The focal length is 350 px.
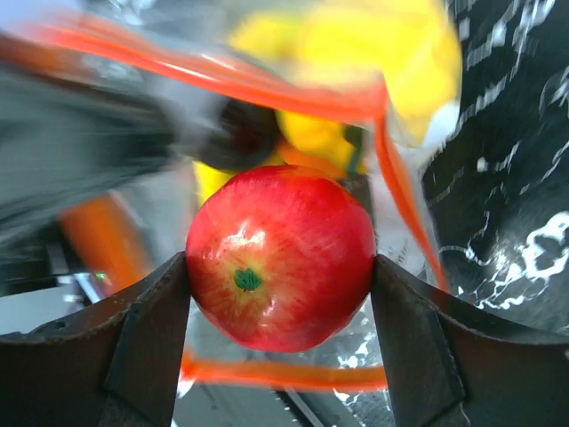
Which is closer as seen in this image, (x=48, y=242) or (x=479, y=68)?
(x=479, y=68)

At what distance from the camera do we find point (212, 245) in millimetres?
119

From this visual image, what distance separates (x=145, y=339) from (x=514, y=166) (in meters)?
0.23

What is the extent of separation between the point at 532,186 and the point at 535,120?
0.132 ft

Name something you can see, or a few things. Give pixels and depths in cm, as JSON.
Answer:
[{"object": "red apple", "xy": [280, 258], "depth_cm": 11.2}]

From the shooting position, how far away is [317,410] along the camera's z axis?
0.28 meters

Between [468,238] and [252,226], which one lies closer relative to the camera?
[252,226]

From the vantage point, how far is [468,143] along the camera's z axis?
0.23 meters

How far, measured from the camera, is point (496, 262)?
220 mm

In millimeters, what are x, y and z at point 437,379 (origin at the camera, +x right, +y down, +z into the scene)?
(35, 38, 80)

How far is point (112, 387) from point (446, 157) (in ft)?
0.75

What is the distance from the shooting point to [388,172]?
0.485 ft

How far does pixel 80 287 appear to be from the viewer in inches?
16.64

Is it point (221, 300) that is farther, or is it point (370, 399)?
point (370, 399)

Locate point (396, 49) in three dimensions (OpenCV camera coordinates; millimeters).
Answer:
(47, -73, 150)

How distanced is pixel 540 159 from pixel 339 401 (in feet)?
0.73

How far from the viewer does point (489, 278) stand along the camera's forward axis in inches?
8.74

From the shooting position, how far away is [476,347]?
0.06m
